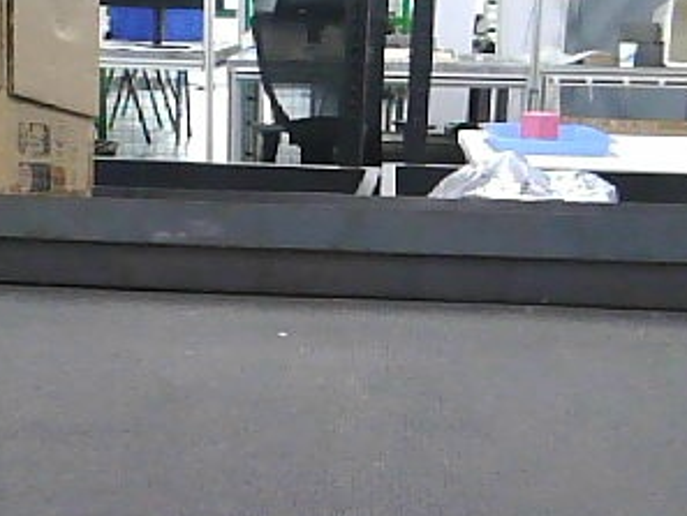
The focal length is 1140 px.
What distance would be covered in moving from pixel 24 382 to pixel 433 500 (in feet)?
0.976

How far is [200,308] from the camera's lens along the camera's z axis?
914 mm

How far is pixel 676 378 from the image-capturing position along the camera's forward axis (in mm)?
777

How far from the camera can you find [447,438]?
0.653 meters

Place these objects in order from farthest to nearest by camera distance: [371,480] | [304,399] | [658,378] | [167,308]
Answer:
1. [167,308]
2. [658,378]
3. [304,399]
4. [371,480]

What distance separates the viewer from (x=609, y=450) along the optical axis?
0.645 m

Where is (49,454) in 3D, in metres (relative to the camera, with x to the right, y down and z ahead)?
(-0.160, 0.107, 0.612)

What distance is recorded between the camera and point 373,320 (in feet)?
2.923

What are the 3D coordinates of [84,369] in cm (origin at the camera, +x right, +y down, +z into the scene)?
(-17.4, 7.5, 75.8)

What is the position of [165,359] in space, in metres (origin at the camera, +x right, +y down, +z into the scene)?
(-0.123, 0.070, 0.780)

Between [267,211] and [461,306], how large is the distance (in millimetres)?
178

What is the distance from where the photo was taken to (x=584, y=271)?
95.3 centimetres

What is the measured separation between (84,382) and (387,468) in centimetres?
22.7

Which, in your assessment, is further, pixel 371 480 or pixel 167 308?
pixel 167 308

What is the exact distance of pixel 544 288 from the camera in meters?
0.956

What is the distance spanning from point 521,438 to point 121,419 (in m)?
0.234

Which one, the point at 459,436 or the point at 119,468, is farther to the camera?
the point at 459,436

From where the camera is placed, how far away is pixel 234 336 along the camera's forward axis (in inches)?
32.98

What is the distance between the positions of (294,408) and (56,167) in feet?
1.613

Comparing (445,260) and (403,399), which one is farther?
(445,260)

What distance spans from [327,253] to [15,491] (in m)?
0.439

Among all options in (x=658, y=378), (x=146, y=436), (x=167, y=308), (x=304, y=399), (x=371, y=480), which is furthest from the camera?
(x=167, y=308)

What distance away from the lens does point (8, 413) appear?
67.2 centimetres
